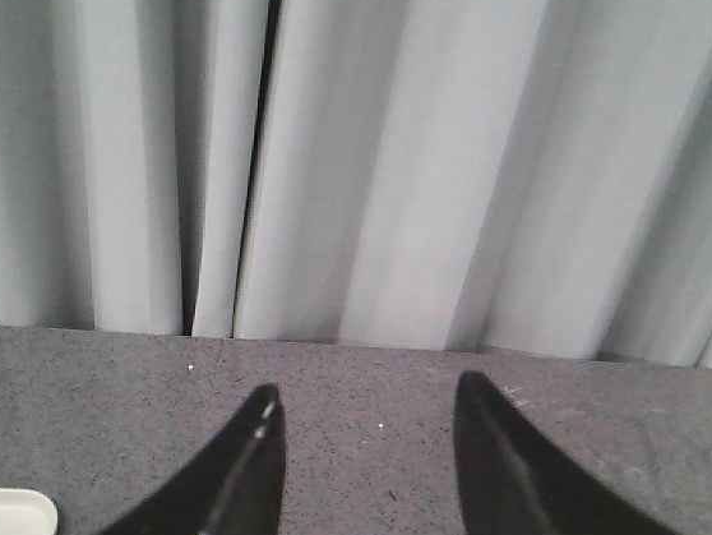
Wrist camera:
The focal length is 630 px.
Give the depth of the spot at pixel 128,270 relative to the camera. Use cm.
62.8 centimetres

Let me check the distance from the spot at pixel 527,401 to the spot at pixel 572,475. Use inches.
23.6 inches

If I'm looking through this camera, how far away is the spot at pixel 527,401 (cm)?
64.8 centimetres

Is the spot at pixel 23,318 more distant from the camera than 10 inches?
yes

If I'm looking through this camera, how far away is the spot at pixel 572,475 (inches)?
3.1 inches

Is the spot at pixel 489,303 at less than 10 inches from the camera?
no

